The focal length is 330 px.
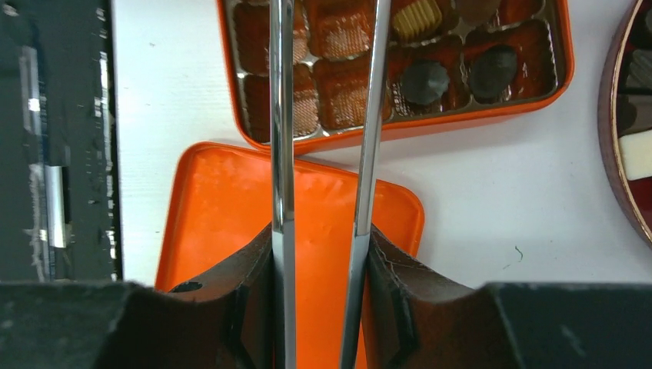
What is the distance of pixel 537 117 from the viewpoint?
0.725ft

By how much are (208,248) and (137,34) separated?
0.18m

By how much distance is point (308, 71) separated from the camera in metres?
0.22

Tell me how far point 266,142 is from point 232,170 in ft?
0.22

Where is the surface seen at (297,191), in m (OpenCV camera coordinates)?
(-0.020, 0.004, 0.251)

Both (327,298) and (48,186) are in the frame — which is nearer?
(327,298)

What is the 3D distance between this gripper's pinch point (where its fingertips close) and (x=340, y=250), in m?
0.10

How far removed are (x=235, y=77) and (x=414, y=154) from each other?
0.13 meters

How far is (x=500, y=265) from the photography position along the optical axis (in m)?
0.23

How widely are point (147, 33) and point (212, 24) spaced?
0.180 feet

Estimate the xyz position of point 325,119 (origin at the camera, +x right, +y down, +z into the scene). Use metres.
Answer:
(0.001, -0.044, 0.223)

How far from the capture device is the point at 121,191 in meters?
0.27

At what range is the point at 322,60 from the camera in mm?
216

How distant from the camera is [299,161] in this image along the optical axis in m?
0.24

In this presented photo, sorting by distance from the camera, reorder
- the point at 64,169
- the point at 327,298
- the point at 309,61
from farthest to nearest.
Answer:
the point at 64,169 > the point at 327,298 > the point at 309,61

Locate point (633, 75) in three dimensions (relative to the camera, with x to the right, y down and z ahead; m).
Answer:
(0.183, -0.065, 0.196)

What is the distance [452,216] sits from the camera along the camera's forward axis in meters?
0.23

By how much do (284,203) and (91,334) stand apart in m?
0.07

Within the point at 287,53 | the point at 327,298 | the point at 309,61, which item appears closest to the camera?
the point at 287,53

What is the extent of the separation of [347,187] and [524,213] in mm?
122

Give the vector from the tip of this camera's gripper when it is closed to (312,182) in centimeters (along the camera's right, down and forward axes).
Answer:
(-0.7, -1.9, 9.5)

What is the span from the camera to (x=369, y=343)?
0.355 ft

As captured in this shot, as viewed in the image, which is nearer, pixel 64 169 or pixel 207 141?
pixel 207 141

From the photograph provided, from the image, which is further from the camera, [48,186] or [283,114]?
[48,186]

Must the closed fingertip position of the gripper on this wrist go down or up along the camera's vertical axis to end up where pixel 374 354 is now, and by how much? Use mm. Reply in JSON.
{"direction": "down", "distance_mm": 32}

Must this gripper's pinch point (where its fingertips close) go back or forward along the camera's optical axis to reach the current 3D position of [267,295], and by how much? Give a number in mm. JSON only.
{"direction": "back", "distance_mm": 51}

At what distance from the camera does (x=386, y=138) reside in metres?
0.23
